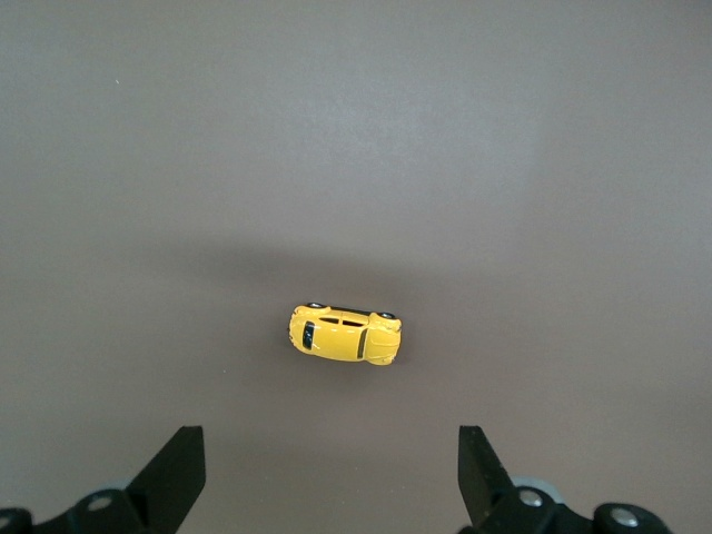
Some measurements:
The depth of the point at (38, 63) is 37.5 cm.
Looking through the camera, the point at (287, 92) is about 38.1 cm away.
From the look of it, the point at (447, 183) is 39.7 cm from the camera.
The point at (85, 363) appears at a camera distance of 42.6 cm.
The point at (570, 126) lies at roughly 38.9 cm from the camera.
The point at (686, 307) appears at a camera distance of 42.1 cm.
The vector from the point at (287, 92) to the point at (38, 63) has a length of 21.9 cm.
A string stretched from the point at (447, 183) to the point at (570, 126) would measure 12.1 cm.
